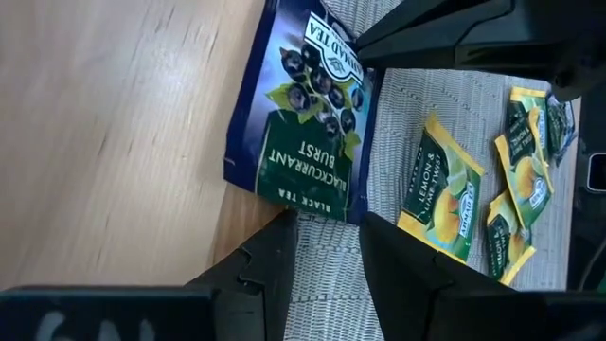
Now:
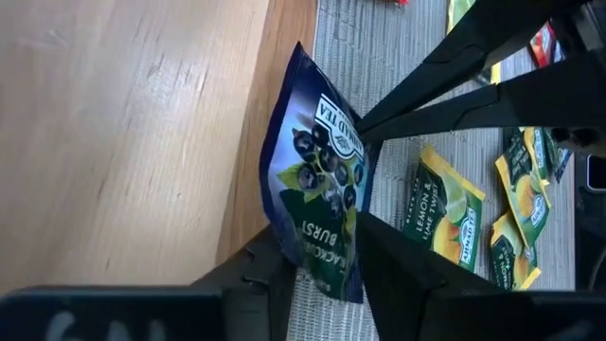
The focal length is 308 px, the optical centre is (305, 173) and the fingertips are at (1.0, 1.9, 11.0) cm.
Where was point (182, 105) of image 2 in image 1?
[190, 65]
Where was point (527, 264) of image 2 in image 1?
[522, 243]
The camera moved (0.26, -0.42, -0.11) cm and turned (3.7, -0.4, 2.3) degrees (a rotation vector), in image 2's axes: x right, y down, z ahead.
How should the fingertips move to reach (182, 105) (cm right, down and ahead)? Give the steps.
In image 1: (190, 65)
Lens distortion: small, but the point shifts too little to triangulate reliably
Depth by eye ≈ 9.1 cm
Right of the camera = (x - centre x) × depth / focal length = (182 - 305) × 9.1 / 308 = -3.6 cm
Down from the camera = (y - centre y) × depth / focal length = (105 - 173) × 9.1 / 308 = -2.0 cm
From the fingertips = (right, down, depth) - fingertips = (-3.6, -2.0, 9.1) - (1.0, 1.9, 11.0) = (-4.6, -3.9, -1.9) cm
Is that point where the fingertips would close? no
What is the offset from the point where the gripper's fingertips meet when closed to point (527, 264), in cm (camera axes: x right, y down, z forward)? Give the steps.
In image 1: (522, 243)
Lens distortion: small
Corrected for the turn = (522, 243) rotated by (-3.7, 0.4, -2.3) degrees = (532, 256)
Disparity in y = 256 - 264 = -8 px, too small to triangulate
Depth by eye ≈ 22.7 cm
Right of the camera ≈ 16.6 cm
Down from the camera ≈ 6.8 cm
From the fingertips = (right, down, depth) - fingertips = (16.6, 6.8, 22.7) - (1.0, 1.9, 11.0) = (15.6, 4.9, 11.7) cm
Is that point where the fingertips would close? no
